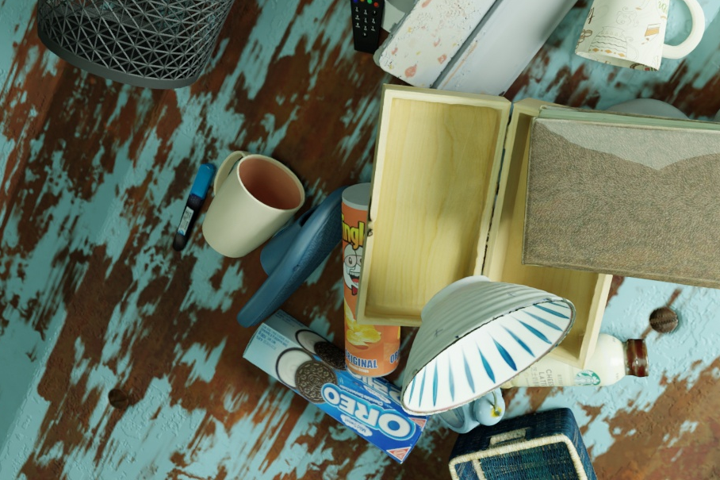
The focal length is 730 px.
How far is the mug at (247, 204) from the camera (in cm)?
82.8
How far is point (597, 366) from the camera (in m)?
0.760
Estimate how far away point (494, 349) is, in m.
0.631
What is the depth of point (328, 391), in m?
0.830
